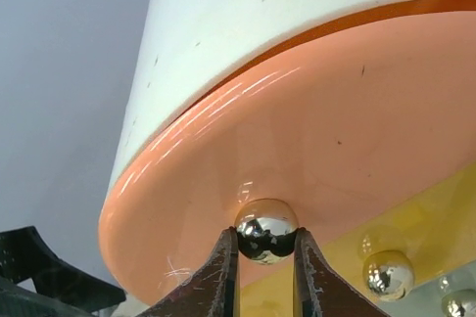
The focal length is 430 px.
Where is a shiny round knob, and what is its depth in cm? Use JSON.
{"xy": [266, 219], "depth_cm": 13.6}
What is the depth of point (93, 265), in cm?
69.6
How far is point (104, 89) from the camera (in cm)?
54.8
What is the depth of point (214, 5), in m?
0.146
